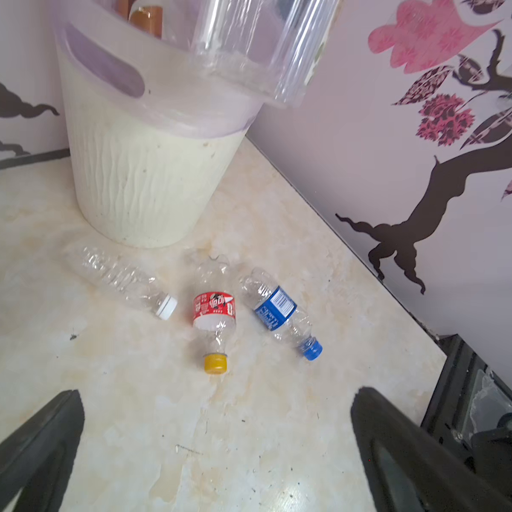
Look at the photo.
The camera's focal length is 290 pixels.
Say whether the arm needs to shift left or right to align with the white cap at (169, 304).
left
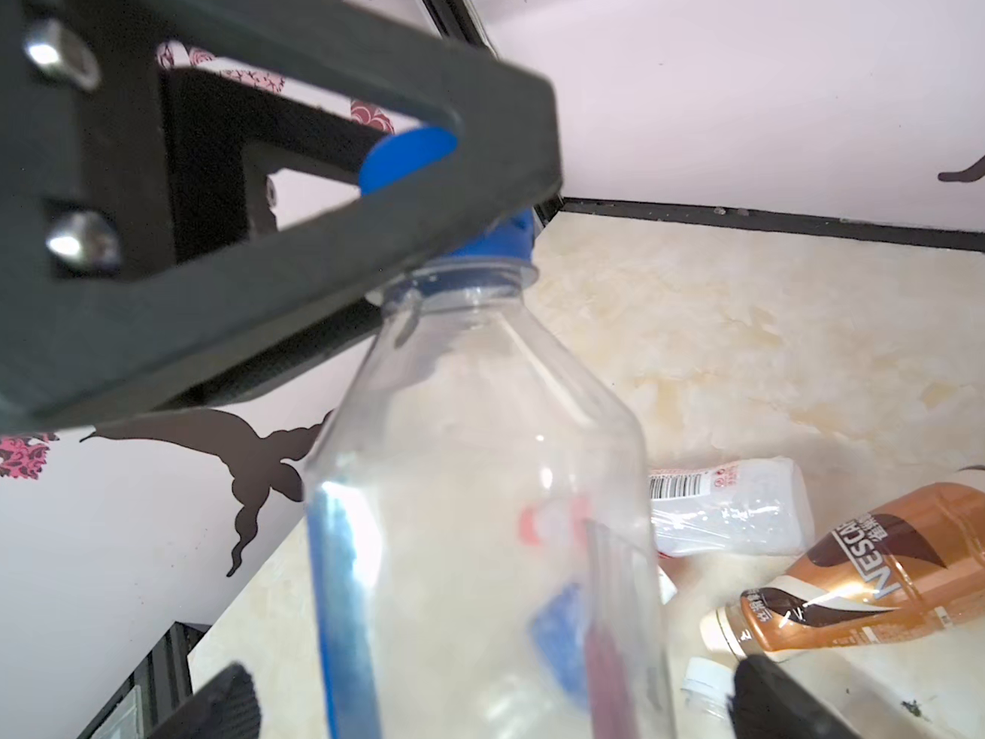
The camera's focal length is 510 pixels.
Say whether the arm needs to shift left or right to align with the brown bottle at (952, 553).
right
